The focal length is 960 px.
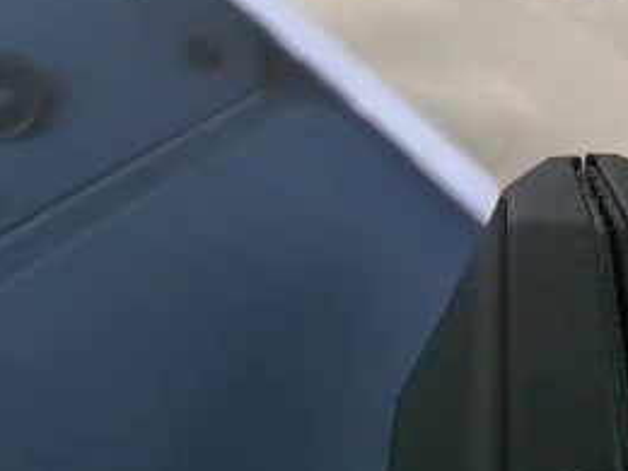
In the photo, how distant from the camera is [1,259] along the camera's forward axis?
148mm

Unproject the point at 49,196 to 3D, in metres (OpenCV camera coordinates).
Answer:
(-0.041, -0.007, 0.159)

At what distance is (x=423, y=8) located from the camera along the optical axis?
296mm

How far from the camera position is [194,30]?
0.692 ft

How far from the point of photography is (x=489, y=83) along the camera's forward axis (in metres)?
0.277

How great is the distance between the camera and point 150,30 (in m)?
0.204

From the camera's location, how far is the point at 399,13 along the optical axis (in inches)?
11.16

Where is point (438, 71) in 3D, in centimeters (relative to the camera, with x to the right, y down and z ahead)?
(3.5, -4.7, 26.6)

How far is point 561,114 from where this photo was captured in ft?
0.945

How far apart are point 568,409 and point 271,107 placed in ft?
0.490

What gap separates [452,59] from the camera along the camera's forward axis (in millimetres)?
278

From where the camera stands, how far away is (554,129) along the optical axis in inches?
10.93

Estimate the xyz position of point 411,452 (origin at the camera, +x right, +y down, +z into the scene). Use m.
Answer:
(0.007, 0.014, 0.065)
